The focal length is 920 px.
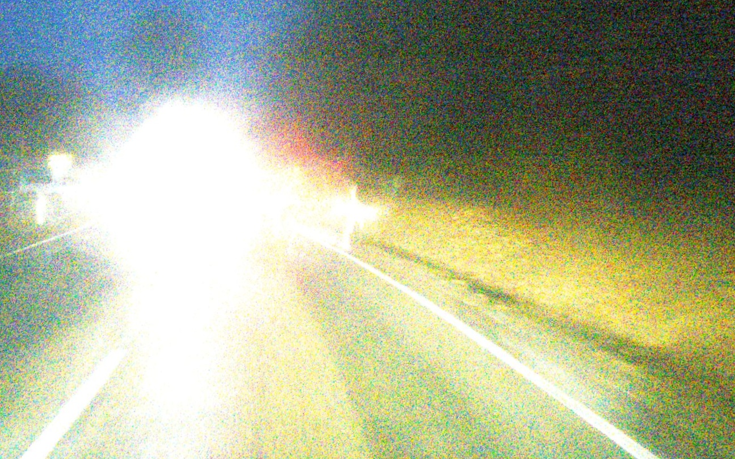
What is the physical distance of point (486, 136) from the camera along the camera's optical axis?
27536mm

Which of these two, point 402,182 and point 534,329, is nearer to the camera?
point 534,329

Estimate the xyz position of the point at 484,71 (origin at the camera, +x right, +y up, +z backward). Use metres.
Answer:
(3.69, 4.74, -28.91)

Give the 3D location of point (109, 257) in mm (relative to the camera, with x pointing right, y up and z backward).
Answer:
(-5246, -544, -18384)

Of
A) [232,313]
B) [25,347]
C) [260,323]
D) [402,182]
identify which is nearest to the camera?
[25,347]

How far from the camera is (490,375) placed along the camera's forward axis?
7583 millimetres

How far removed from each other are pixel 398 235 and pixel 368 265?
692 cm

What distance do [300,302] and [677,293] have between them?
456cm

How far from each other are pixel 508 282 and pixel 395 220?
520 inches

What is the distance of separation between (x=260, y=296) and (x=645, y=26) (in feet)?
32.1

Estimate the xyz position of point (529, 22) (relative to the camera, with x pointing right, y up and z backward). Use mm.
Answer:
(4142, 5059, -23635)

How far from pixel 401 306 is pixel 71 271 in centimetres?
644

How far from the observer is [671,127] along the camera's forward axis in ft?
52.7

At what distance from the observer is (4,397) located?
6385mm

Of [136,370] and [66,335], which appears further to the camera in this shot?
[66,335]

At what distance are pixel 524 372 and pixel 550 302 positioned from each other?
4.67 m

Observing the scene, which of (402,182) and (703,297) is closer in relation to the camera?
(703,297)

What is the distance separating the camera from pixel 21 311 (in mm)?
10484

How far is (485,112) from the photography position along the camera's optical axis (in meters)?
29.4

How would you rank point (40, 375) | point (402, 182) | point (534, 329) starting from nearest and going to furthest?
point (40, 375), point (534, 329), point (402, 182)

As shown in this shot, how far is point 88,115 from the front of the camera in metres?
52.2

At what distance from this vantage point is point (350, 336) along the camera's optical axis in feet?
31.6

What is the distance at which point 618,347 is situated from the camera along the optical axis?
850 cm
